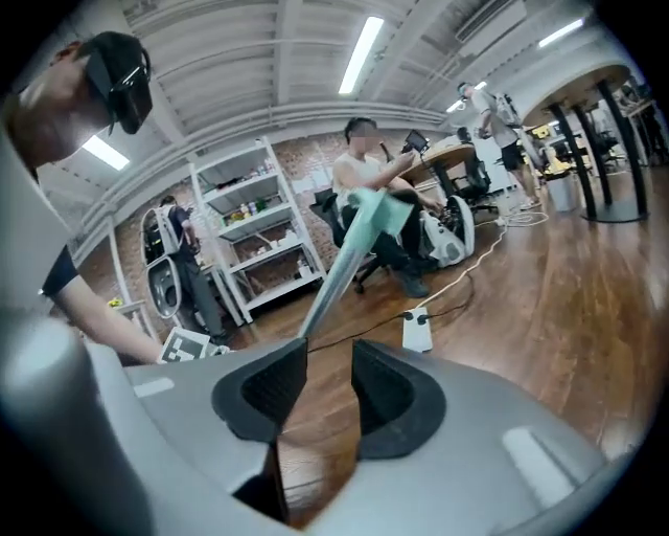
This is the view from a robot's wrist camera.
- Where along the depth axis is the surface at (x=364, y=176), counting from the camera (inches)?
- 38.2 inches
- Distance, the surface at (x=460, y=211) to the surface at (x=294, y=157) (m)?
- 2.412 metres
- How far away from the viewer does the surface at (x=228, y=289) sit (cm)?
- 158.3 centimetres
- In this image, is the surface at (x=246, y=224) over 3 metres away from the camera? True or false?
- False
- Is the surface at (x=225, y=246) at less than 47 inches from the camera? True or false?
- False
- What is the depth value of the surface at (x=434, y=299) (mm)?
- 609 millimetres
